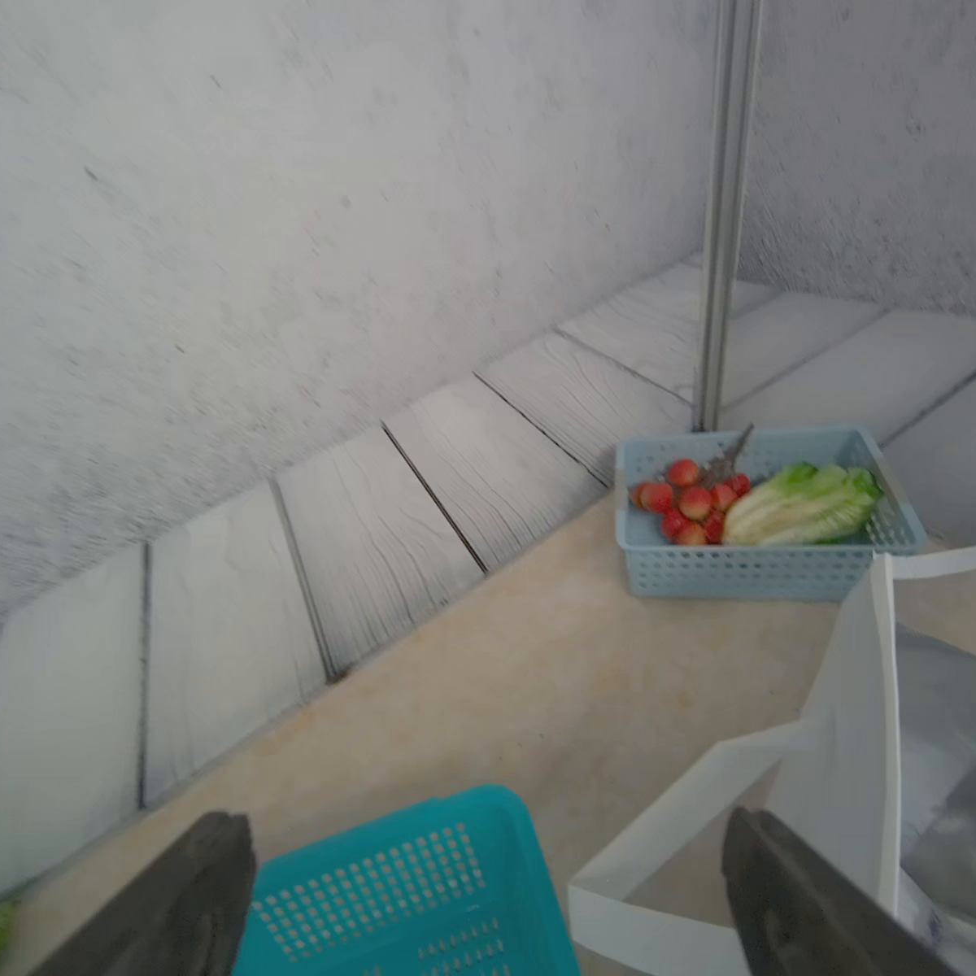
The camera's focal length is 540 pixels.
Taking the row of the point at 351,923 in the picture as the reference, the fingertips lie above it.
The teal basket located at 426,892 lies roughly 0.40 meters from the fingertips.
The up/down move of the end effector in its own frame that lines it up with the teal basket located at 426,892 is 0.35 meters down.
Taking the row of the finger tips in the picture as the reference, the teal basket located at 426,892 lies below it.
